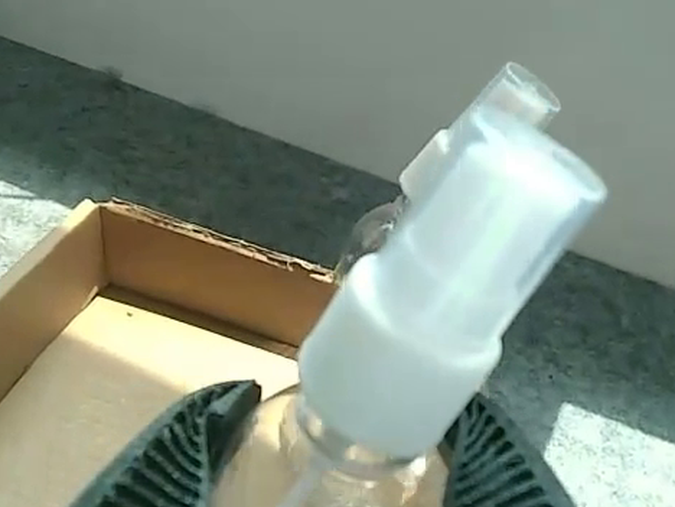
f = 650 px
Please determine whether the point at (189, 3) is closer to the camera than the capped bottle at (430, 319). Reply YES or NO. NO.
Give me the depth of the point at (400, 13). 32.5 cm.
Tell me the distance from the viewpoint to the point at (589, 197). 7.9 cm.
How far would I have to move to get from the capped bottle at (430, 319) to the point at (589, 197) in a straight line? 2.5 cm.
